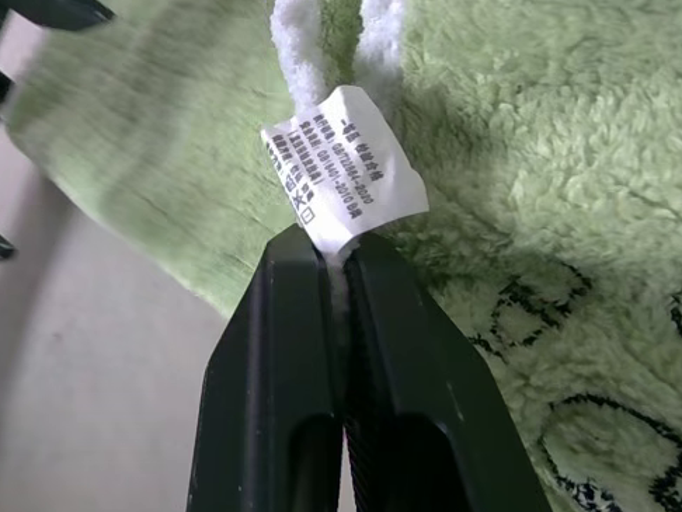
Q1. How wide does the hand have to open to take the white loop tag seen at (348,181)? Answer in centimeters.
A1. It's about 1.8 cm across.

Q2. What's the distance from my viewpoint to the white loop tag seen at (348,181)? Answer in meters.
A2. About 0.081 m from the camera.

